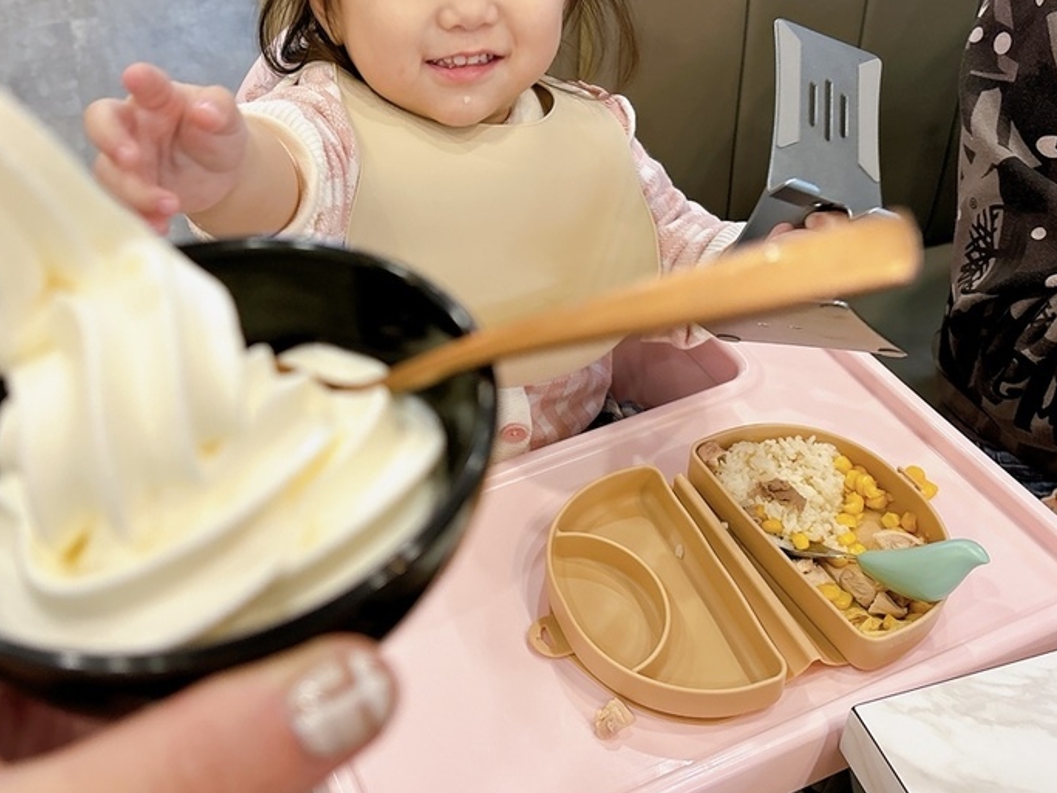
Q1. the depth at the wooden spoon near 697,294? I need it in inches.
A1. around 9.7 in

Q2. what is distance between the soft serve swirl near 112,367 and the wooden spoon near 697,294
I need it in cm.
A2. around 10.8 cm

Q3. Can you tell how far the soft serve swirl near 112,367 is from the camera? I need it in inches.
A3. around 10.6 in

